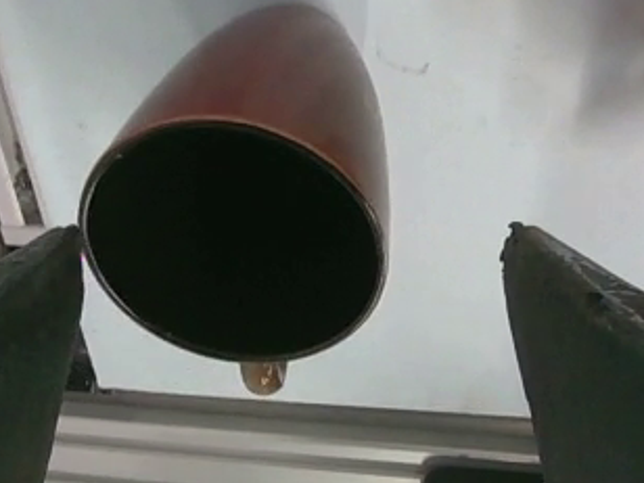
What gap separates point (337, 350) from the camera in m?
0.32

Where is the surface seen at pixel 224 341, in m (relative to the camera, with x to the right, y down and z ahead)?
(-0.023, 0.023, 0.197)

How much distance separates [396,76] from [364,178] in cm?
8.2

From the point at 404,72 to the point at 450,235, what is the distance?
6.4 cm

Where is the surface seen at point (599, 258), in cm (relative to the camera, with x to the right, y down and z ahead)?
(9.2, 0.5, 27.6)

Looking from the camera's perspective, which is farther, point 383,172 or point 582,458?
point 383,172

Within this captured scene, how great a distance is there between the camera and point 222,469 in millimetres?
375

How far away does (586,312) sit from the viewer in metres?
0.11

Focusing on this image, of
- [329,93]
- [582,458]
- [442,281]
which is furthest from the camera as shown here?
[442,281]

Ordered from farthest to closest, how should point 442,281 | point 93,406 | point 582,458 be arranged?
point 93,406 → point 442,281 → point 582,458

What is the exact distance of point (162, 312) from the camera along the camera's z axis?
0.640 feet

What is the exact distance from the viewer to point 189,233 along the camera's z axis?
0.21 meters

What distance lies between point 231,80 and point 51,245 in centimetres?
5.8

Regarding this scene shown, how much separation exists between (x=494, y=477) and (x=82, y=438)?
0.18 meters

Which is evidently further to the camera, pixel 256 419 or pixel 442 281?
pixel 256 419

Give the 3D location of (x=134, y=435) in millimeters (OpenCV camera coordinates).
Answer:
(-83, 85, 370)

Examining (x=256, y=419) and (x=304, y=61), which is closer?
(x=304, y=61)

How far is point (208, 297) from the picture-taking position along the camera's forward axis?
203 mm

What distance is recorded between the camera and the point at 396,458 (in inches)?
14.00

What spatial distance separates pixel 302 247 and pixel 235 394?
153mm

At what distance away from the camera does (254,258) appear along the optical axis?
21.1cm

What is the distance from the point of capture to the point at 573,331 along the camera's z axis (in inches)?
4.48
